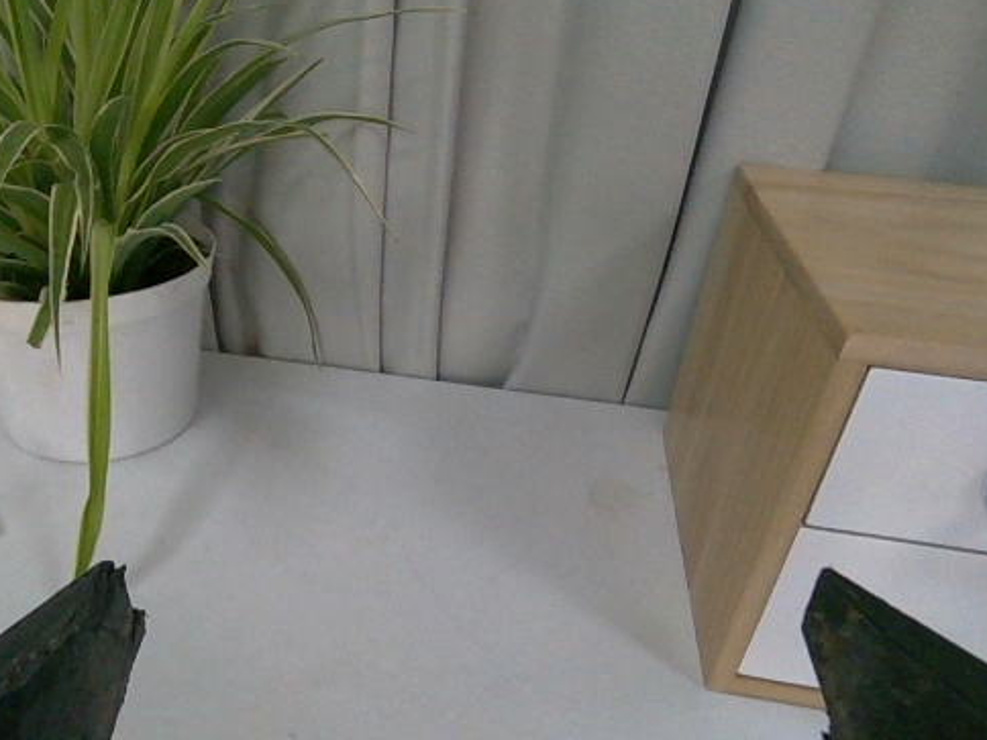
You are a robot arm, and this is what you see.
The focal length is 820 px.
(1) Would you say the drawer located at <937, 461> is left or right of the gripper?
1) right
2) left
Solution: 1
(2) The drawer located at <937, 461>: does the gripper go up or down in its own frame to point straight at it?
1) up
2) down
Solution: 2
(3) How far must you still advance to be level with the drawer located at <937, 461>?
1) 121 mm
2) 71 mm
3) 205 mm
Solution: 3
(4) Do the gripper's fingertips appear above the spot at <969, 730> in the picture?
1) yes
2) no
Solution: 1
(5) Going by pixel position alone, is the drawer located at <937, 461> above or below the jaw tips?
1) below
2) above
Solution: 2
